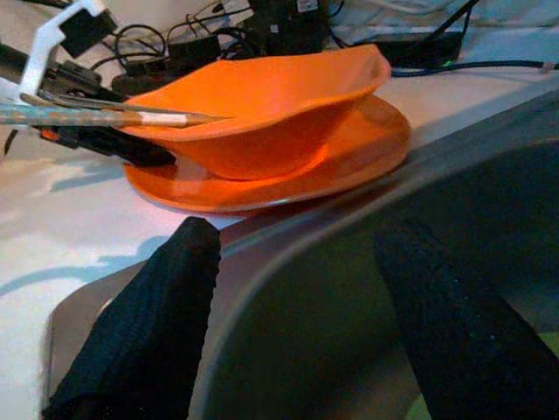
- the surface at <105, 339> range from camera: 61 mm
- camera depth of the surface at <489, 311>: 64 mm
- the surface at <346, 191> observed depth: 224 mm
